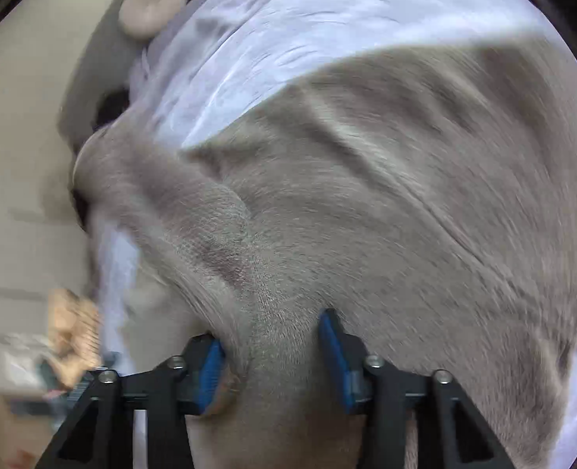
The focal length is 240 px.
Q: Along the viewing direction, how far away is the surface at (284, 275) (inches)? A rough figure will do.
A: 5 inches
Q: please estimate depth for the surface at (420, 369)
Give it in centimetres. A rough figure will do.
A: 8 centimetres
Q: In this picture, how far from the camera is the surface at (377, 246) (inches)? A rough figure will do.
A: 4 inches
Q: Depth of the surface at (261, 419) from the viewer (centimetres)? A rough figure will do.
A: 11 centimetres
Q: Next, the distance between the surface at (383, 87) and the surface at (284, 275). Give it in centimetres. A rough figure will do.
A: 11 centimetres
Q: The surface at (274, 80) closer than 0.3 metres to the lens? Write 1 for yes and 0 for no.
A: 1
